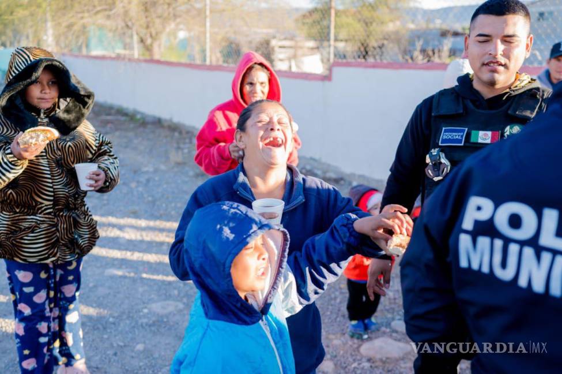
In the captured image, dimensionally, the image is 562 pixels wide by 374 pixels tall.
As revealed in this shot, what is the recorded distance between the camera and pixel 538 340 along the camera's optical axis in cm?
118

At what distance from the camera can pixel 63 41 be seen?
14.2m

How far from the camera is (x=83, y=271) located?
483 centimetres

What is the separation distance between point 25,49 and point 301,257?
206cm

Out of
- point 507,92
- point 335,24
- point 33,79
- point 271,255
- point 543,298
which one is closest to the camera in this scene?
point 543,298

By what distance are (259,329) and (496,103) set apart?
150 centimetres

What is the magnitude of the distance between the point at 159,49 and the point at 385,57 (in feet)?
25.7

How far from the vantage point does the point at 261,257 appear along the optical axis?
179cm

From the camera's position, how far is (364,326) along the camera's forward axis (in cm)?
378

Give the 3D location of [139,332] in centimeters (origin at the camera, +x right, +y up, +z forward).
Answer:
(-106, -109, 384)

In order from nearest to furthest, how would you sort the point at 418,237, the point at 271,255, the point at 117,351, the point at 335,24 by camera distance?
the point at 418,237, the point at 271,255, the point at 117,351, the point at 335,24

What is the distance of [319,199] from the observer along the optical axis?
7.66ft

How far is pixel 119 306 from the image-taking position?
13.8ft

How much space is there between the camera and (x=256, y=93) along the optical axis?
362 centimetres

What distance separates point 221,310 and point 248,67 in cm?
225

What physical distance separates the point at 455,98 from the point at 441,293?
1.25 m

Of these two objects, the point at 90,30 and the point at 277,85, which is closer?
the point at 277,85

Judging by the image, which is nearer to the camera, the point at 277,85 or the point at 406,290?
the point at 406,290

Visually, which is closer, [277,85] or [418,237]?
[418,237]

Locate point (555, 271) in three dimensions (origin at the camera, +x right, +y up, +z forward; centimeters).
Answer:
(60, -19, 113)

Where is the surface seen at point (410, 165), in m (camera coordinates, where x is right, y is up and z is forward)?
(0.64, 0.11, 2.56)

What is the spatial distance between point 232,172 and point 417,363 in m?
1.17

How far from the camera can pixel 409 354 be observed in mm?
3535
